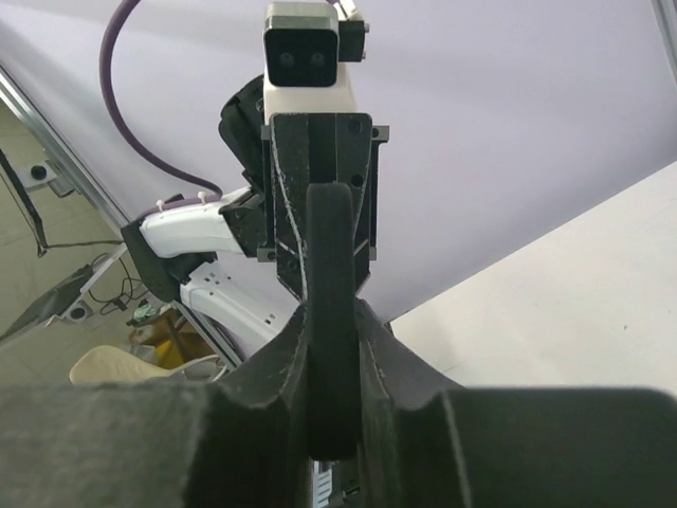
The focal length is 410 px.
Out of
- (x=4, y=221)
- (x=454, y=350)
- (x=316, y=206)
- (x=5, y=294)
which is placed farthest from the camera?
(x=4, y=221)

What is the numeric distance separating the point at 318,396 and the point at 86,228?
2.965 metres

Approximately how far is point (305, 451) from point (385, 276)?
0.758 metres

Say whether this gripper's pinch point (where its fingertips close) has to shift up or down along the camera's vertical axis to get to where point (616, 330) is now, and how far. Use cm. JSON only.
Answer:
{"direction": "down", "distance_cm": 6.7}

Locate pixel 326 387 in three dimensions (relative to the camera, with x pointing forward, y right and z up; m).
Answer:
(0.102, -0.003, -0.032)

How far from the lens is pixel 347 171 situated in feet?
0.764

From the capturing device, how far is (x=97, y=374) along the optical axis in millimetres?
2135

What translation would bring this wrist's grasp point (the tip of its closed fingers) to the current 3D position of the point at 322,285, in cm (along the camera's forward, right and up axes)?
(-3.9, -0.3, 1.1)

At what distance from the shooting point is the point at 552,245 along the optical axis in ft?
2.342

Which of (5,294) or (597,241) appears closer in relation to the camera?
(597,241)

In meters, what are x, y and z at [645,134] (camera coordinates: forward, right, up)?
(0.722, 0.541, 0.220)

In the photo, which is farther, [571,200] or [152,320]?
[152,320]

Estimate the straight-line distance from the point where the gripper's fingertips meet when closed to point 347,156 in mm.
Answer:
114

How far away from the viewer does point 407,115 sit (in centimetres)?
71.5

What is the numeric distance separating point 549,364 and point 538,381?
2.8cm

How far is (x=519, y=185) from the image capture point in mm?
761

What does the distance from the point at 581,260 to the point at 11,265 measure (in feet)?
10.331

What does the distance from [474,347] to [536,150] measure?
1.263 ft

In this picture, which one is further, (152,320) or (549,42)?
(152,320)

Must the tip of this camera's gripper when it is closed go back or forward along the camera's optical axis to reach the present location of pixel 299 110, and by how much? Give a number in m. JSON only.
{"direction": "forward", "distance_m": 0.097}

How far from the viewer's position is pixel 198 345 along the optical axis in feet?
9.810

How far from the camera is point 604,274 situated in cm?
57.8

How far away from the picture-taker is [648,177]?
0.724 meters

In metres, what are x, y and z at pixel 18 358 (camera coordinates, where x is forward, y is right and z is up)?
(2.423, -1.906, -0.586)

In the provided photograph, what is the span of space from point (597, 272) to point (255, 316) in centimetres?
48.6

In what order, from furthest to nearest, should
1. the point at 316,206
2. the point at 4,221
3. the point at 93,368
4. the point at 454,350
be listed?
the point at 4,221, the point at 93,368, the point at 454,350, the point at 316,206

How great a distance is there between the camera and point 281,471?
60 millimetres
